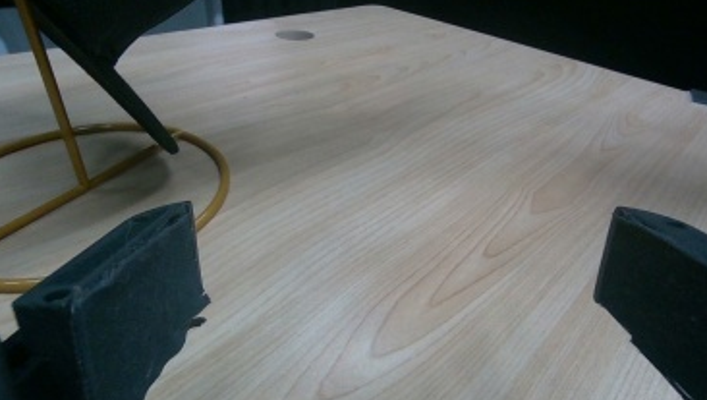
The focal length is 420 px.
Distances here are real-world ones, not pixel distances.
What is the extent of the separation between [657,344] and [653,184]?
0.894 feet

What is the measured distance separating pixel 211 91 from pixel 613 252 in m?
0.361

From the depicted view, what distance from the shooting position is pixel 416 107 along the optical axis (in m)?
0.383

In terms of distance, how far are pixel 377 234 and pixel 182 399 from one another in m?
0.123

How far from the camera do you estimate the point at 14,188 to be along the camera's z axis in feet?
0.798

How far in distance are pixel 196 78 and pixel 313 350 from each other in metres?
0.325

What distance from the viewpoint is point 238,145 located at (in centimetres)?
30.2

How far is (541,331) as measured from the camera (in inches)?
7.24

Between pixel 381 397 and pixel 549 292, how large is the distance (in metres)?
0.102

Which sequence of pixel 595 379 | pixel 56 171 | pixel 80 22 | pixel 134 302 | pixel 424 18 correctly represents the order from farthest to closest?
pixel 424 18, pixel 56 171, pixel 80 22, pixel 595 379, pixel 134 302

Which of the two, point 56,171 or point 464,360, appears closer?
point 464,360

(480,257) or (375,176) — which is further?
(375,176)

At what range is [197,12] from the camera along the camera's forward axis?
5.700 ft

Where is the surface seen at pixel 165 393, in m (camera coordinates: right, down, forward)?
(-0.068, 0.070, 0.151)

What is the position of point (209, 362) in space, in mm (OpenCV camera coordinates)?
(-56, 63, 163)

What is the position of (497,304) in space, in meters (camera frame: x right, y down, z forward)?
(0.068, 0.049, 0.195)

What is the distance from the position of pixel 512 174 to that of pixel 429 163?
5.9 centimetres

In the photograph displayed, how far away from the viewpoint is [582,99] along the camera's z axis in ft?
1.403

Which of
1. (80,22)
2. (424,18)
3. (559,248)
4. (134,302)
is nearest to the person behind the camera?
(134,302)

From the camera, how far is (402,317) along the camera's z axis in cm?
18.5

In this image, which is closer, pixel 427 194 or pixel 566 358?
pixel 566 358

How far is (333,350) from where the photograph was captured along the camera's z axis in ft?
0.558

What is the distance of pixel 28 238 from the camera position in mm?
211
